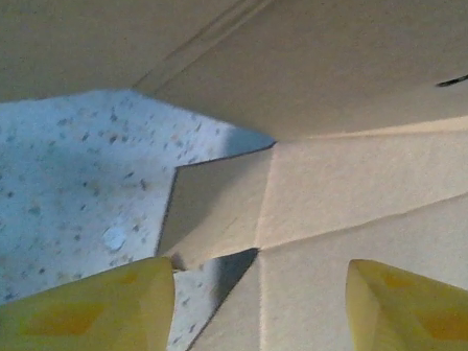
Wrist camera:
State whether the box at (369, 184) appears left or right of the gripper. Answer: Confirmed: right.
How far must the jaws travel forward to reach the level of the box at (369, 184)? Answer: The box at (369, 184): 68 mm.
